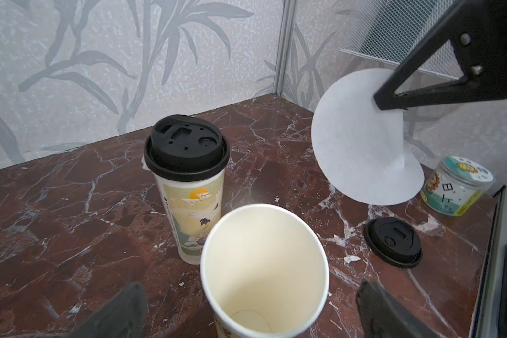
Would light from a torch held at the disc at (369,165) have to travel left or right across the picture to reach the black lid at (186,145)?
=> left
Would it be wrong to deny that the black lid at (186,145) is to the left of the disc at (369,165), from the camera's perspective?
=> yes
